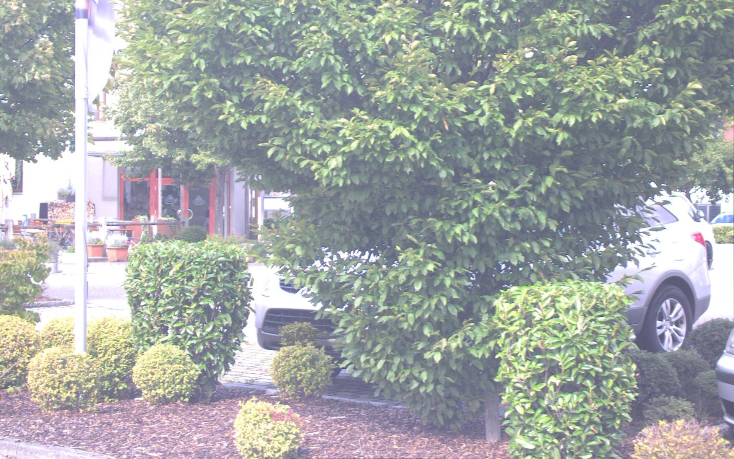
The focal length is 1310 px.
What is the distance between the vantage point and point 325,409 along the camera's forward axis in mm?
8889

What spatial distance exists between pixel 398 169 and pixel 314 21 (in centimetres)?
78

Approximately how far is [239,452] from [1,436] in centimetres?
189

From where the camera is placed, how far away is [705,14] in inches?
242

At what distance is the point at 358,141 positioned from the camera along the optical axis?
6080 millimetres

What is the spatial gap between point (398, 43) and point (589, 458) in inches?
82.4

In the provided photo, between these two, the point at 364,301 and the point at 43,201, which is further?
the point at 43,201

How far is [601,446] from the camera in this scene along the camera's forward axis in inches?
239

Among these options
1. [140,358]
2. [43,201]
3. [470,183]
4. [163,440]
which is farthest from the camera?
[43,201]

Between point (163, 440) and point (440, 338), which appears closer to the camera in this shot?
point (440, 338)

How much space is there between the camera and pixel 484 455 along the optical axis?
704 cm

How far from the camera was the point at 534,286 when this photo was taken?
6679mm

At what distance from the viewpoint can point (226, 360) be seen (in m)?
9.54

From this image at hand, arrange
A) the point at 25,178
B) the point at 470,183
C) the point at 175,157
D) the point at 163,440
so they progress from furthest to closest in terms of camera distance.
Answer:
the point at 25,178
the point at 175,157
the point at 163,440
the point at 470,183

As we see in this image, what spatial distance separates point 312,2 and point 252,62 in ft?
1.73

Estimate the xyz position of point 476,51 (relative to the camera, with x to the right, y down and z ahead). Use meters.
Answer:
(0.53, -0.81, 6.14)

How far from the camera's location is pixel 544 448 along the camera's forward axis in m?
6.17

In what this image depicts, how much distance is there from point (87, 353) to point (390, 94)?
4756mm

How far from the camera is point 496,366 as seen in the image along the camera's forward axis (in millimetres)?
6562

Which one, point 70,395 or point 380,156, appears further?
point 70,395

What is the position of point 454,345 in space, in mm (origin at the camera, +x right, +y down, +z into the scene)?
(470, 625, 6819)

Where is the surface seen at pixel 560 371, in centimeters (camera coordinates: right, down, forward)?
(90, 67, 606)

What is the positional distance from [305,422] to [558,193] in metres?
2.00
